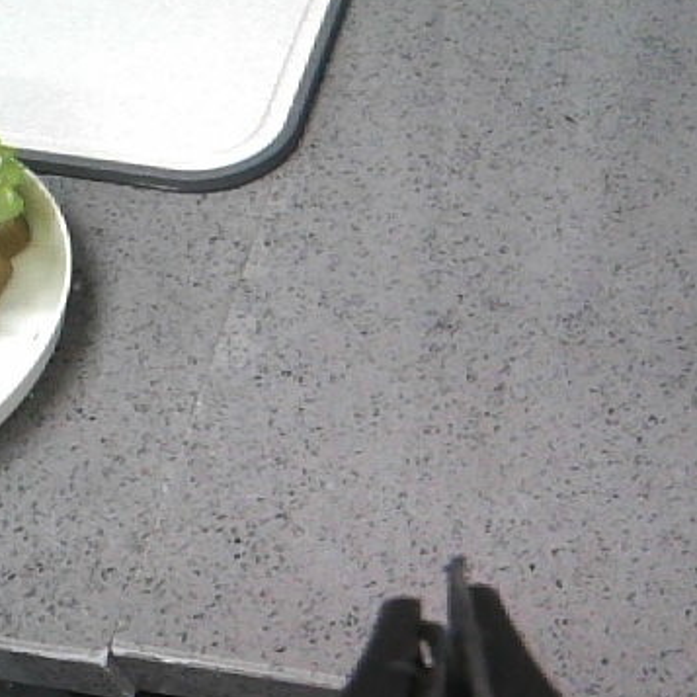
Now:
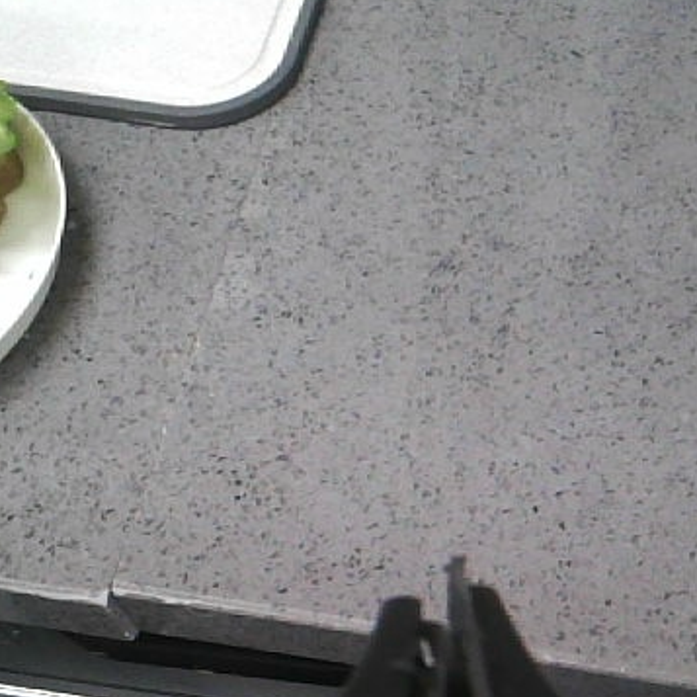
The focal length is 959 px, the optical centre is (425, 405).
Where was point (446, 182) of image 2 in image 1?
[442, 243]
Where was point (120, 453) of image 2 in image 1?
[121, 512]
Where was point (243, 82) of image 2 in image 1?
[245, 147]
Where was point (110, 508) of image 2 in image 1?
[110, 567]
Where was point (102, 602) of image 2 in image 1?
[101, 661]
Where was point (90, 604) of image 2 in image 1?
[89, 663]
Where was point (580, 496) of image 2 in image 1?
[577, 554]
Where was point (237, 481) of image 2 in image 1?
[236, 539]
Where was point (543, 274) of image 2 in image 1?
[538, 333]
